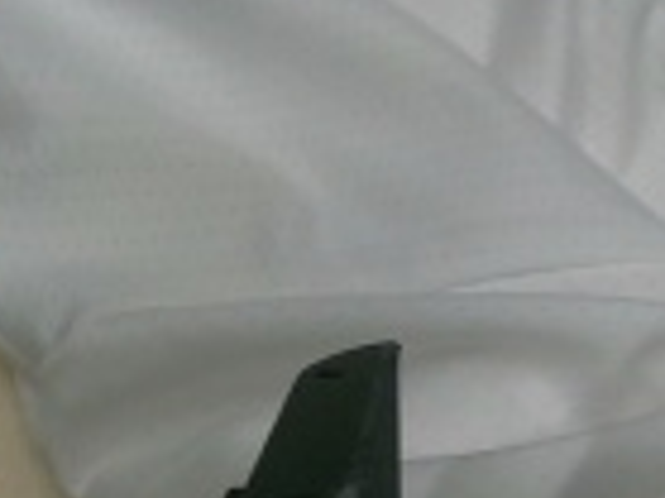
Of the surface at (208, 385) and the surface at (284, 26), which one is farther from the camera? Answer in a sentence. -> The surface at (284, 26) lies farther out.
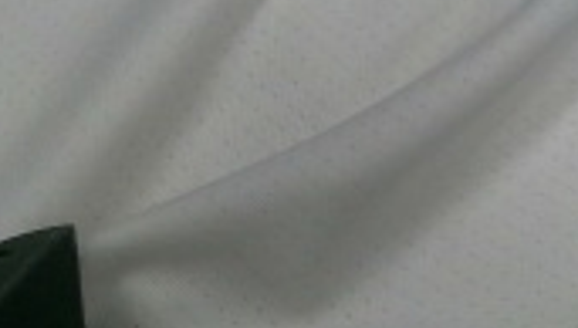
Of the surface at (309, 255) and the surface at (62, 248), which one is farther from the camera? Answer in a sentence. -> The surface at (309, 255) lies farther out.
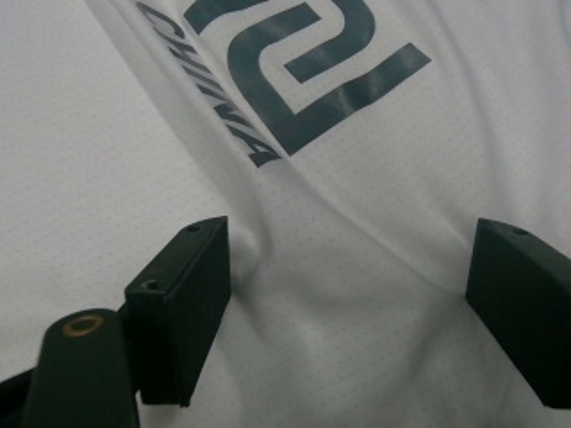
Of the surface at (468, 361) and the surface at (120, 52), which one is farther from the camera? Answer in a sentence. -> The surface at (120, 52) lies farther out.
